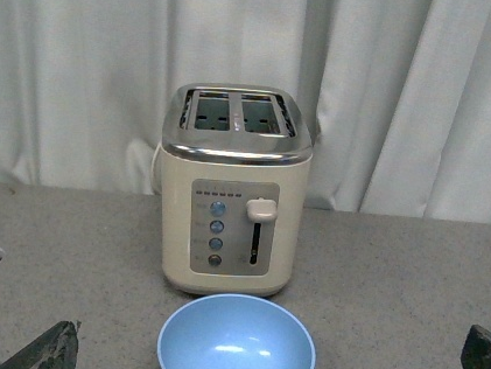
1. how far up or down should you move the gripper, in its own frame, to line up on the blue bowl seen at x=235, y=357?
down by 250 millimetres
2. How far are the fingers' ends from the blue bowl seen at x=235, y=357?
about 364 millimetres
